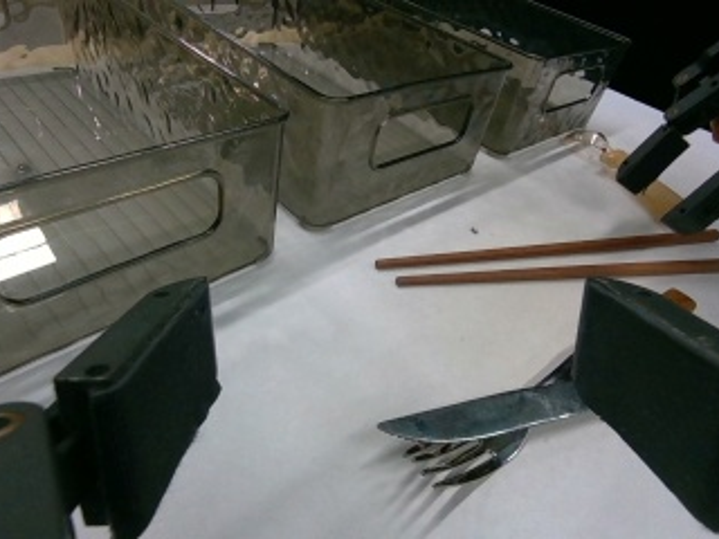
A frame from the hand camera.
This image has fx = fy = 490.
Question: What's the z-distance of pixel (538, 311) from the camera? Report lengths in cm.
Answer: 25.2 cm

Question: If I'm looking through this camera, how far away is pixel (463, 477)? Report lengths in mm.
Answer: 176 mm

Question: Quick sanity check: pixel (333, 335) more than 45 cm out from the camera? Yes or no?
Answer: no

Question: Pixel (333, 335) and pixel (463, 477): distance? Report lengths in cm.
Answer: 7.8 cm

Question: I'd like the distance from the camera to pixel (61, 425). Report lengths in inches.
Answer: 2.6 in

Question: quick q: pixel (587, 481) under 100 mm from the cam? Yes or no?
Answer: no

